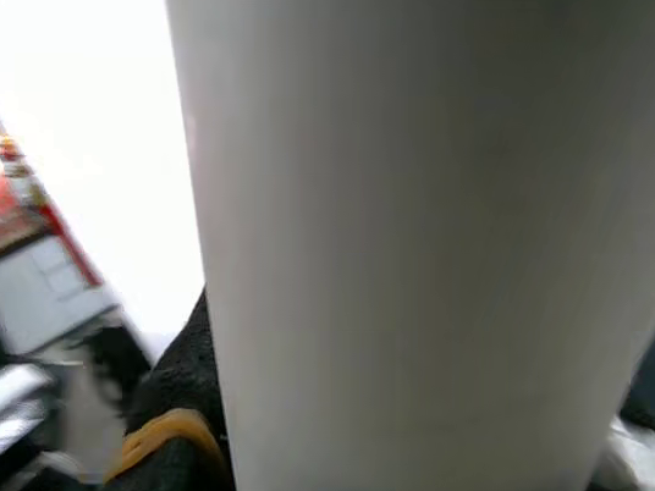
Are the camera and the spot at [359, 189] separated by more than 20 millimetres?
yes
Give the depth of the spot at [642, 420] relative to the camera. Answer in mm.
Somewhere near 67 millimetres.
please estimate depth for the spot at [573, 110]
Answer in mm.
39 millimetres.
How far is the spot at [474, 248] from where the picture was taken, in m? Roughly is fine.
Depth: 0.04 metres.
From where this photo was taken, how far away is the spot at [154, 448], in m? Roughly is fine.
Approximately 0.06 metres.
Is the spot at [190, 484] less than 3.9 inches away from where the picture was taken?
yes
